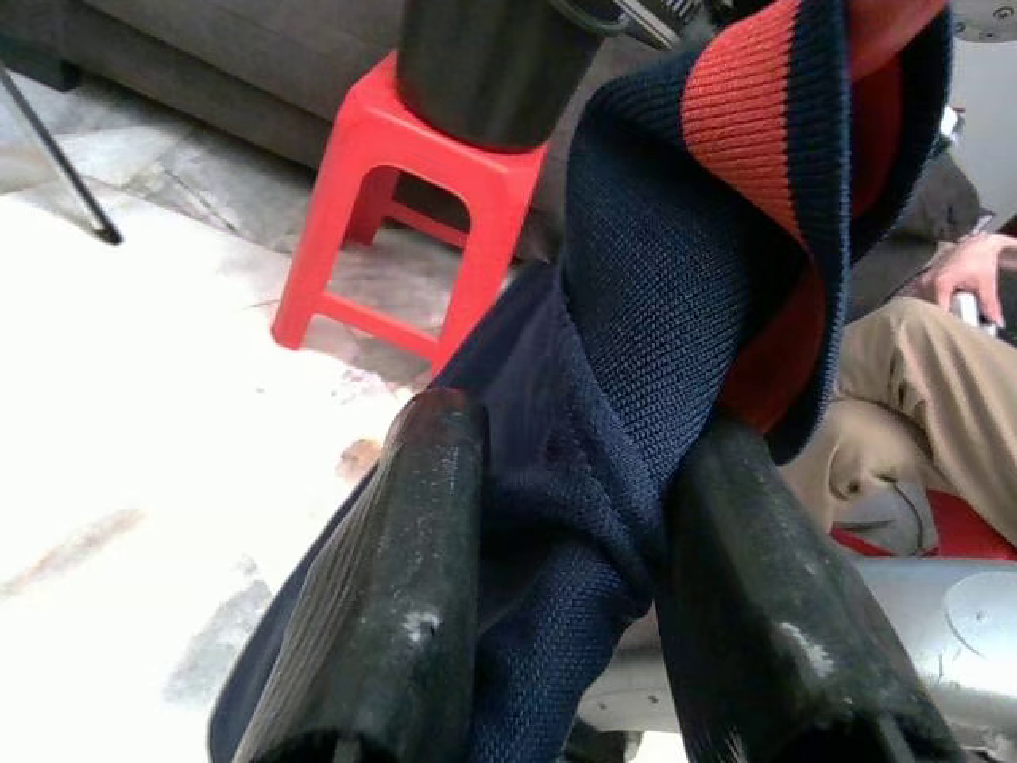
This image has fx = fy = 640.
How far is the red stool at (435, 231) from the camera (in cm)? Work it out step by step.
Physical span ≈ 28.3 cm
Edge pixels: (314, 191), (510, 256)
Apparent span = √((510 − 314)² + (256 − 191)²) = 206 px
Depth = focal length × physical span / apparent span = 640 × 28.3 / 206 = 87.9 cm
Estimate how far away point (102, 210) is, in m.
1.086
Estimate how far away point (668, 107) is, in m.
0.072
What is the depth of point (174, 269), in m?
1.060
